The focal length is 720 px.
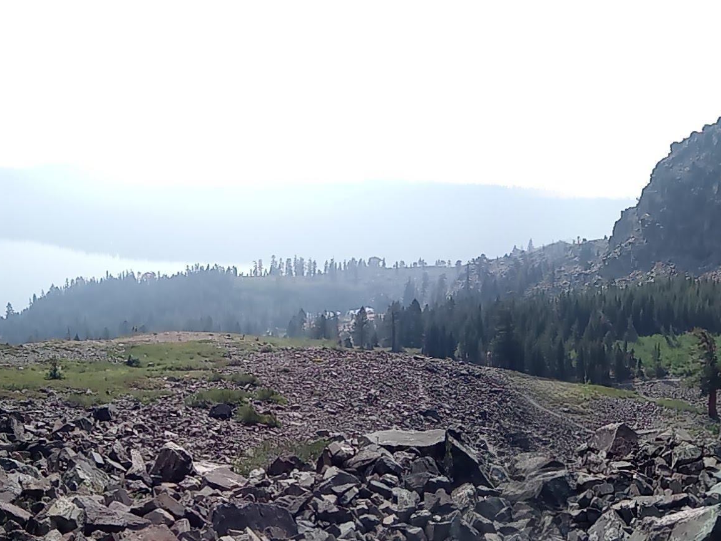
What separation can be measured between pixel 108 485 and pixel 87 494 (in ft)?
3.84

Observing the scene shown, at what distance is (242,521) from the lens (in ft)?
49.3

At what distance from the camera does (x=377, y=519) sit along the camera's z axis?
15940 mm

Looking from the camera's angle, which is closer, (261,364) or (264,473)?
(264,473)

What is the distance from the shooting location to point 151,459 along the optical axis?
2067cm

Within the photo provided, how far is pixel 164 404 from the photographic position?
32.0 m

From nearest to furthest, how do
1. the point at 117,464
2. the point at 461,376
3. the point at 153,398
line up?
the point at 117,464
the point at 153,398
the point at 461,376

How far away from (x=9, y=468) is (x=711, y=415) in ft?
157

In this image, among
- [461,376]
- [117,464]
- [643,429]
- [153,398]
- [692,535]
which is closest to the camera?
[692,535]

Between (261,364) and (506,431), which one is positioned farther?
(261,364)

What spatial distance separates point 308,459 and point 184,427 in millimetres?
8131

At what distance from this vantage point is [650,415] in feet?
175

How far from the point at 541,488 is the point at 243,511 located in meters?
6.96

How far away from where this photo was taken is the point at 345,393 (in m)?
42.6

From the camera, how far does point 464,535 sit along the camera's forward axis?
50.2ft

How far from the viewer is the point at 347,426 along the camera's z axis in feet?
112

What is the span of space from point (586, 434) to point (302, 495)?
2804cm

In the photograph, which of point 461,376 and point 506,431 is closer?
point 506,431

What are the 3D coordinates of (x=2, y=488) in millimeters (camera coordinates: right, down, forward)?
(-6937, 4251, 13082)

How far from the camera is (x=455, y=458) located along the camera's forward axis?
2002cm

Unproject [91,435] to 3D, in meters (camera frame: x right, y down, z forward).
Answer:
(-8.52, 5.24, 21.81)

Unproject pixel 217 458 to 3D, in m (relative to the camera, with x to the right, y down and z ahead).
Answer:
(-4.90, 6.40, 24.12)

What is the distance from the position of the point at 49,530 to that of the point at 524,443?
28905 mm
